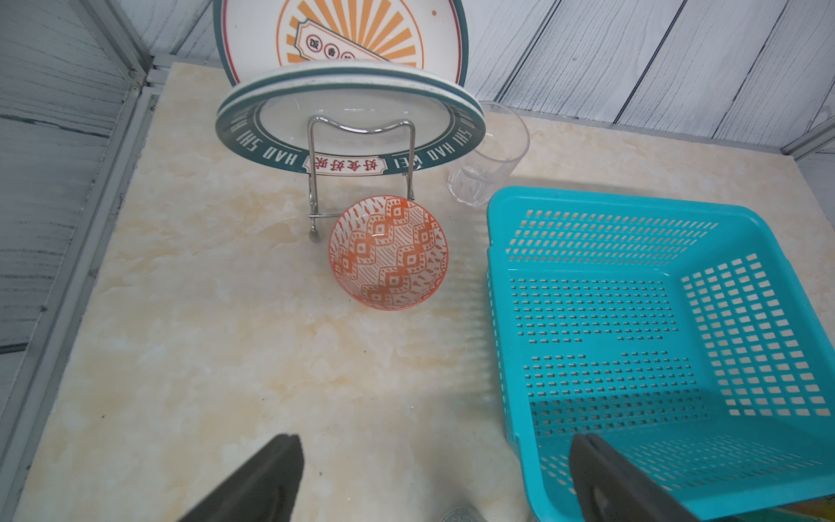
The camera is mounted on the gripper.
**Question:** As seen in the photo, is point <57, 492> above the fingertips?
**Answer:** no

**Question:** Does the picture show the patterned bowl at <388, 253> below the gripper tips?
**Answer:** no

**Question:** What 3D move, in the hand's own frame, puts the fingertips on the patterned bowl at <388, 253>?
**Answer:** 4.5 centimetres to the left, then 4.0 centimetres down, then 24.4 centimetres forward

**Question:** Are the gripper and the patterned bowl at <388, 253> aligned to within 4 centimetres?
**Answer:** no

